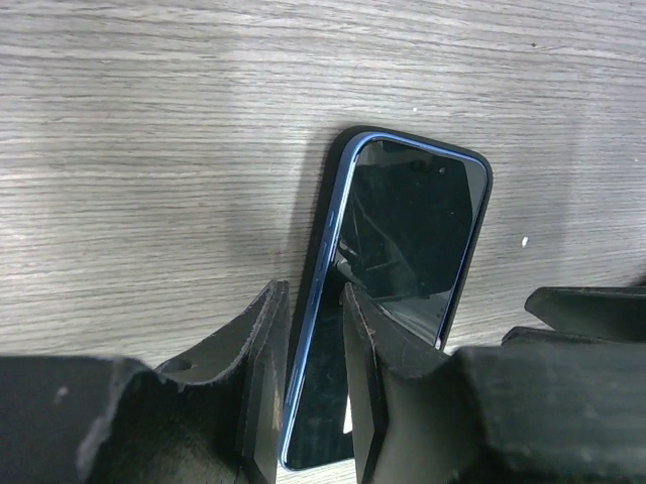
Distance from the fingertips to the phone: 2 in.
